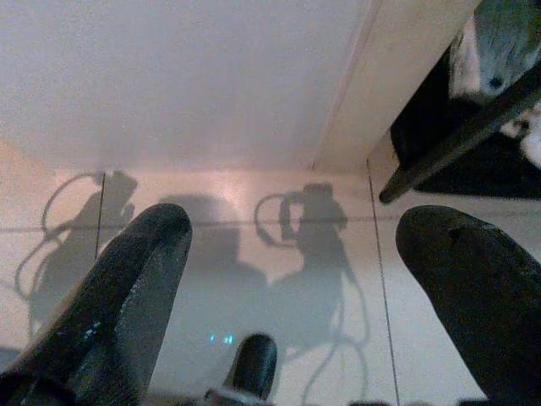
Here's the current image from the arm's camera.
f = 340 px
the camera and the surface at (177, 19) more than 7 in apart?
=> yes
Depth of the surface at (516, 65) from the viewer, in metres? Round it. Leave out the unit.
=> 0.51
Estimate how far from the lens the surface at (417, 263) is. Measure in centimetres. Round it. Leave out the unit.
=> 10
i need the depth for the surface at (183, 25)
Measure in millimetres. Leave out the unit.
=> 350
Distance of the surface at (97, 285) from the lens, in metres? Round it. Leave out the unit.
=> 0.06
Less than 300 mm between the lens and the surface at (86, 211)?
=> no
